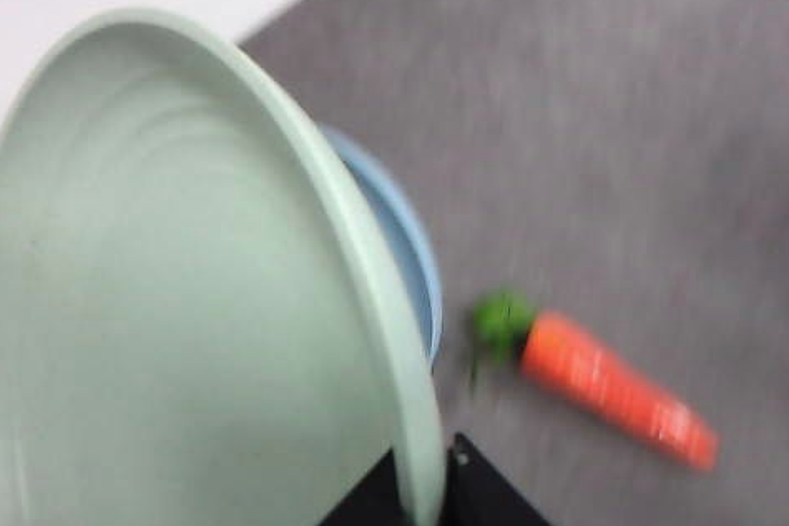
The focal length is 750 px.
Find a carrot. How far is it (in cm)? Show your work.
Location: (558, 355)
Edge pixels: (474, 307), (716, 439)
Size in the image = sqrt((716 - 474)^2 + (439 - 307)^2) = 276 px
True size ≈ 18.0 cm
Distance from the camera = focal length * true size / size in the image = 750 * 18.0 / 276 = 48.9 cm
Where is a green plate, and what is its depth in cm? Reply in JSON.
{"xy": [193, 360], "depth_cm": 17.9}
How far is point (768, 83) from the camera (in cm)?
65.6
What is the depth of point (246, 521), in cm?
16.8
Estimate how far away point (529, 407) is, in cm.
51.6
